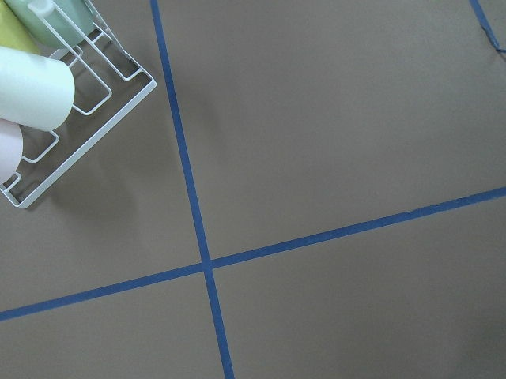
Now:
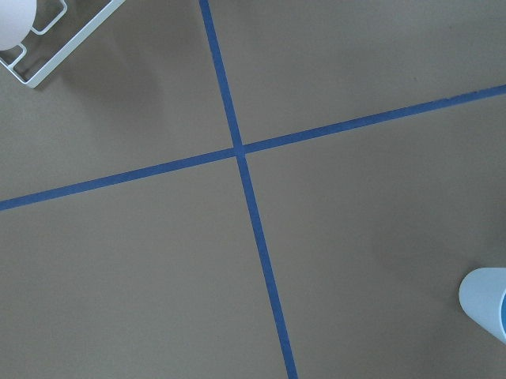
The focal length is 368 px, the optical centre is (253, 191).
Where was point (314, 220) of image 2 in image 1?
[280, 336]
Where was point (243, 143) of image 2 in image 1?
[211, 258]
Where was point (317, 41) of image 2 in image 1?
[280, 160]
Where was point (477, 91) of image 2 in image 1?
[439, 204]
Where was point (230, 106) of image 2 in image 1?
[200, 223]
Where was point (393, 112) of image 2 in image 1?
[355, 226]
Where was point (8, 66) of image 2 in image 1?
[4, 190]
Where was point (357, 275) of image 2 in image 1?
out of view
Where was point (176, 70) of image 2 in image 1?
[152, 190]
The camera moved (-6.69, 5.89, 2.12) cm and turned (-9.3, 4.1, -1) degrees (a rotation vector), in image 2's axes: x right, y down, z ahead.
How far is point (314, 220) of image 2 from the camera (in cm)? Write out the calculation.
Same point in image 1: (280, 336)
Lens distortion: small
Corrected for the turn = (280, 336) rotated by (9.3, -4.1, 1) degrees = (251, 271)
Shift in x = 251 - 314 = -63 px
Pixels from centre = 251 - 253 = -2 px
Depth = (focal length · move right - pixels from centre · move ahead) / shift = (368 · (-6.69) - (-2) · 2.12) / (-63) = (-2461.92 - (-4.24)) / (-63) = -2457.68 / (-63) = 39.0 cm
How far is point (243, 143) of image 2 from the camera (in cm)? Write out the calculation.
Same point in image 1: (211, 258)
Lens distortion: small
Corrected for the turn = (211, 258) rotated by (9.3, -4.1, 1) degrees = (184, 197)
Shift in x = 184 - 243 = -59 px
Pixels from centre = 184 - 253 = -69 px
Depth = (focal length · move right - pixels from centre · move ahead) / shift = (368 · (-6.69) - (-69) · 2.12) / (-59) = (-2461.92 - (-146.28)) / (-59) = -2315.64 / (-59) = 39.2 cm
